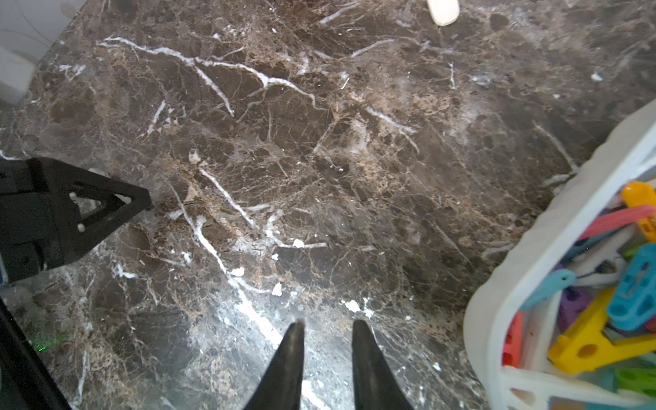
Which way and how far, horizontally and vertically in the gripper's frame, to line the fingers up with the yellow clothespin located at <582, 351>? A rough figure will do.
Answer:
right by 0.14 m; down by 0.04 m
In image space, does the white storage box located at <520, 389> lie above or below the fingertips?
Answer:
below
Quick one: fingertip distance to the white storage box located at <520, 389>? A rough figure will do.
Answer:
0.12 m
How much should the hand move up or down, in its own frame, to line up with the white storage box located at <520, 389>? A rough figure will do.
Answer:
down by 0.05 m
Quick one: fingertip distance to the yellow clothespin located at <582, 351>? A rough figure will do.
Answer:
0.15 m
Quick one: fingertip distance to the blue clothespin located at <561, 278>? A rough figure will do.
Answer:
0.15 m
